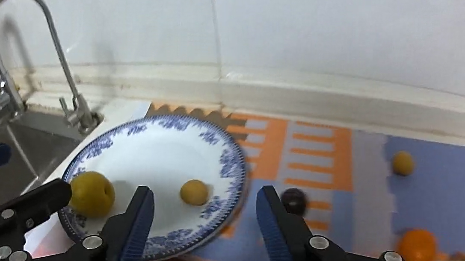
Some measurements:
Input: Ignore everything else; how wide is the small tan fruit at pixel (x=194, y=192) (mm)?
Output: Measured across, the small tan fruit at pixel (x=194, y=192) comes to 28 mm.
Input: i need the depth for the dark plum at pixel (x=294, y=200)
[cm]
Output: From the viewpoint of this photo, the dark plum at pixel (x=294, y=200) is 22.1 cm away.
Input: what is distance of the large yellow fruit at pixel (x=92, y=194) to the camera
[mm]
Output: Seen from the camera, the large yellow fruit at pixel (x=92, y=194) lies at a depth of 231 mm.
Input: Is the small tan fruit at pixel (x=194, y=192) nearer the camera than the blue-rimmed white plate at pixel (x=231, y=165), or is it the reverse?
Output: When the small tan fruit at pixel (x=194, y=192) and the blue-rimmed white plate at pixel (x=231, y=165) are compared by distance to the camera, the closer is the small tan fruit.
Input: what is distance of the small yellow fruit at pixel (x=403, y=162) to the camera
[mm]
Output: The small yellow fruit at pixel (x=403, y=162) sits 234 mm from the camera.
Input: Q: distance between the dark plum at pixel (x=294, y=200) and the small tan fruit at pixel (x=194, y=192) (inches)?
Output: The dark plum at pixel (x=294, y=200) and the small tan fruit at pixel (x=194, y=192) sit about 3.7 in from each other.
